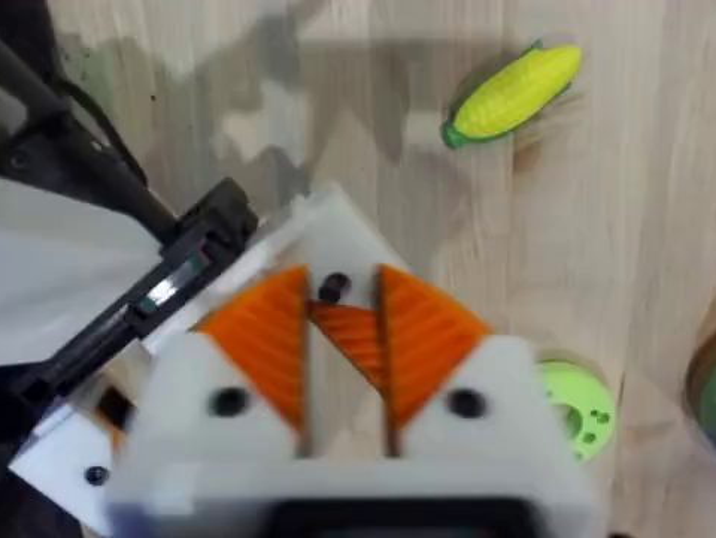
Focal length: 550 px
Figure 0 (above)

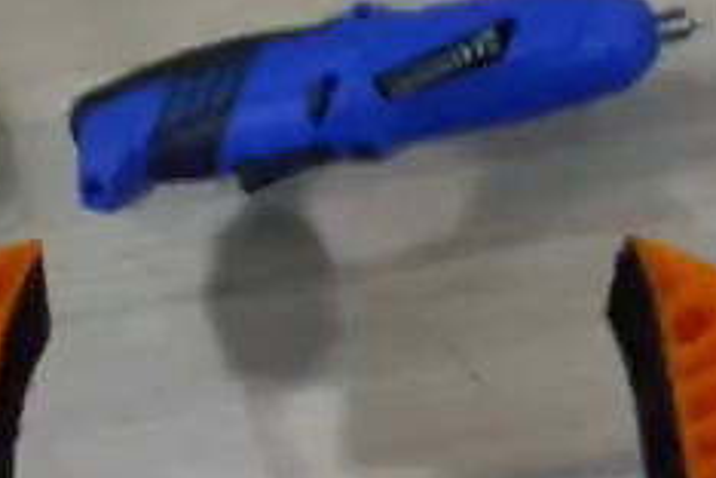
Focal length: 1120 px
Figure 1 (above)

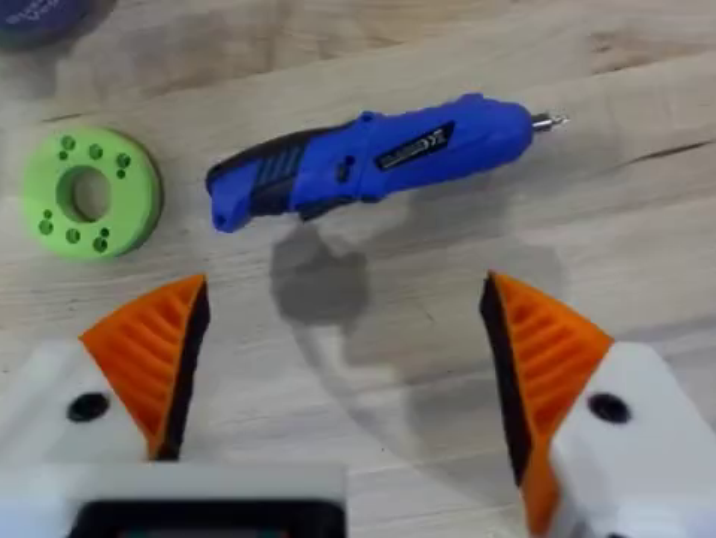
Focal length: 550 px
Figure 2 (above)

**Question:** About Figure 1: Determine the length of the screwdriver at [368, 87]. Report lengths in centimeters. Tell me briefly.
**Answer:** The longest side of the screwdriver at [368, 87] is approximately 19.7 centimeters.

